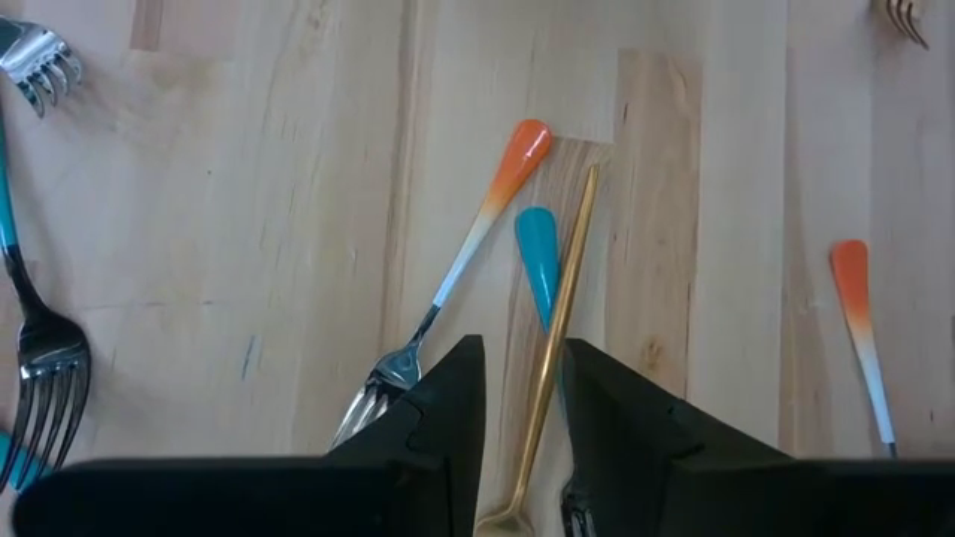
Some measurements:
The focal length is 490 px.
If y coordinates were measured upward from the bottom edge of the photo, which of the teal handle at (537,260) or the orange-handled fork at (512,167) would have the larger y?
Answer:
The orange-handled fork
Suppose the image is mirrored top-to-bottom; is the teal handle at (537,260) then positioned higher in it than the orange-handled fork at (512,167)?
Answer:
Yes
